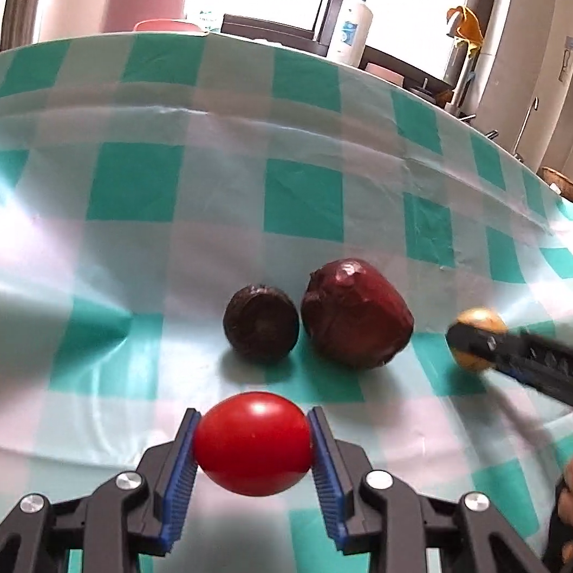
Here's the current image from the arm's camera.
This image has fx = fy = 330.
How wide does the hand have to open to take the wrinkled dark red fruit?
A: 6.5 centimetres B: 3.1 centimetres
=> A: 6.5 centimetres
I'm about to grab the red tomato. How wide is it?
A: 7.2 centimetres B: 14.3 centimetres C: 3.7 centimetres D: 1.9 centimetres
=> C: 3.7 centimetres
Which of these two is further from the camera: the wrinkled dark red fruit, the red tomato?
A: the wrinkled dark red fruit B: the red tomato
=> A: the wrinkled dark red fruit
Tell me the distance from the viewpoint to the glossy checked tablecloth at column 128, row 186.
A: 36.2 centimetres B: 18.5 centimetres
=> B: 18.5 centimetres
